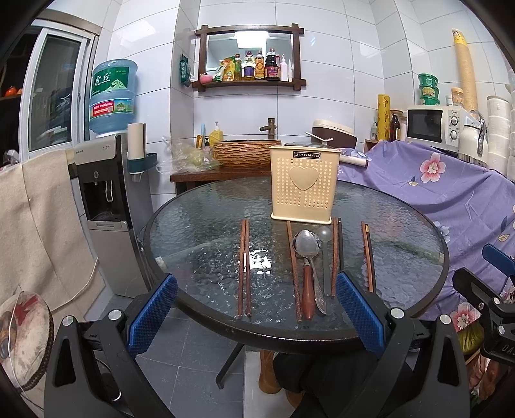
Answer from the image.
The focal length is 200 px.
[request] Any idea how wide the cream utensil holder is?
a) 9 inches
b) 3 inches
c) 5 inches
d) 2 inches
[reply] c)
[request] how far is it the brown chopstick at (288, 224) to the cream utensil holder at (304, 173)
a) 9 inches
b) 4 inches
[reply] b)
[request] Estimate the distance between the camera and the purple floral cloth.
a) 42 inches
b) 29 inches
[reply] b)
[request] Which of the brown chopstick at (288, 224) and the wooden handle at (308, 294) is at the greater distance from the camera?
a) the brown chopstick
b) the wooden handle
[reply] a)
